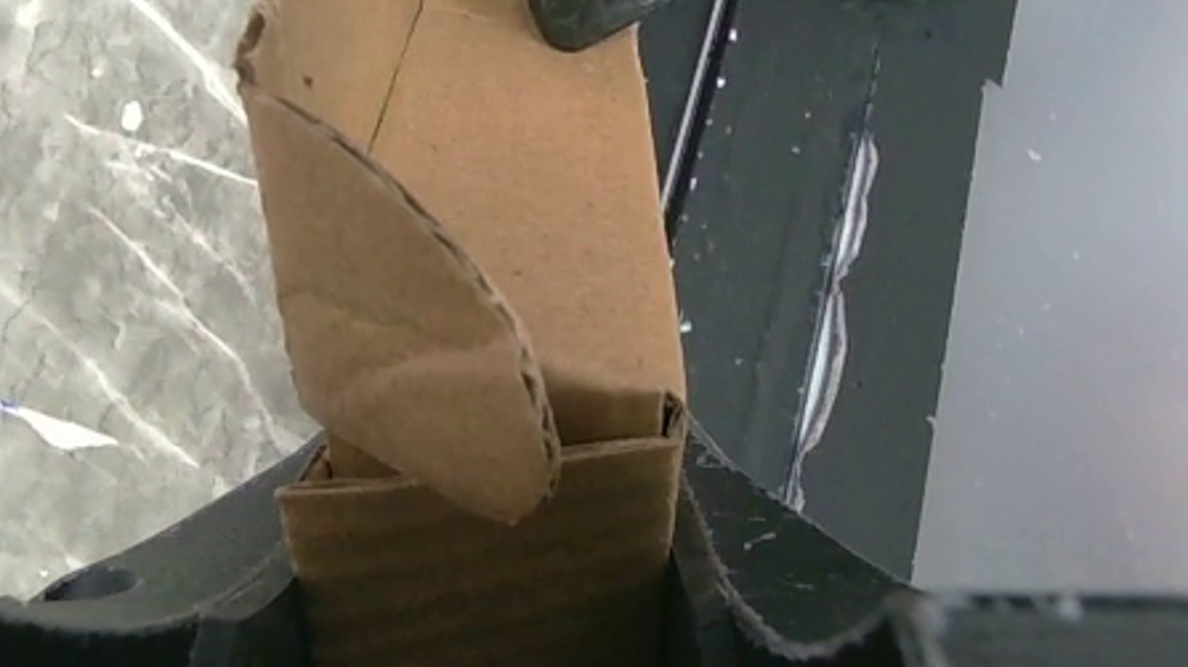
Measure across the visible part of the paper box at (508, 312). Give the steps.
Physical span ~ 3.4 cm
Endpoints: (286, 334), (673, 296)
Apparent span = sqrt((673 - 286)**2 + (334 - 296)**2) = 389 px
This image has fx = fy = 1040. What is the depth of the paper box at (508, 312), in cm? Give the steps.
Distance from the camera = focal length * physical span / apparent span = 1040 * 3.4 / 389 = 9.1 cm
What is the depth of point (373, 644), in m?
0.084
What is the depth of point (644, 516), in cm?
8.6
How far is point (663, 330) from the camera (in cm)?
9.0
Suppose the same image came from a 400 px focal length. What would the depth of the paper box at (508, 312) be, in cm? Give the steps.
Distance from the camera = focal length * physical span / apparent span = 400 * 3.4 / 389 = 3.5 cm
